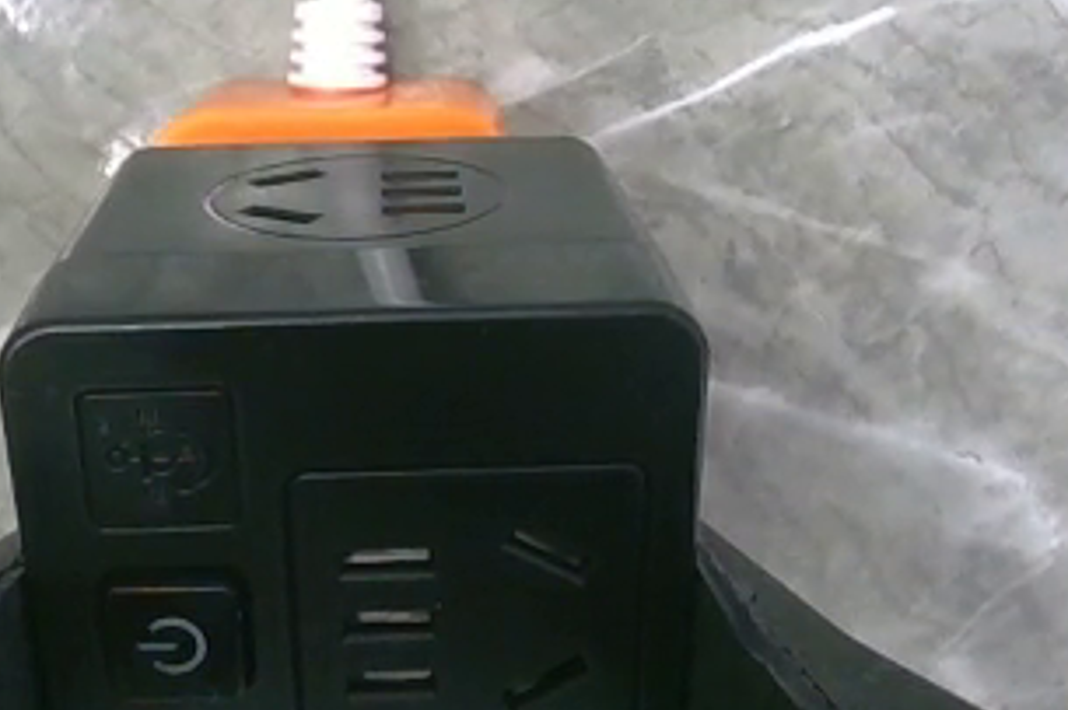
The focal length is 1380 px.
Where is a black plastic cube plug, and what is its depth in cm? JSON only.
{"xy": [351, 505], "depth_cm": 11.8}
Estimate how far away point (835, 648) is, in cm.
10.2
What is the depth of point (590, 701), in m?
0.126
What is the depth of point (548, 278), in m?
0.119
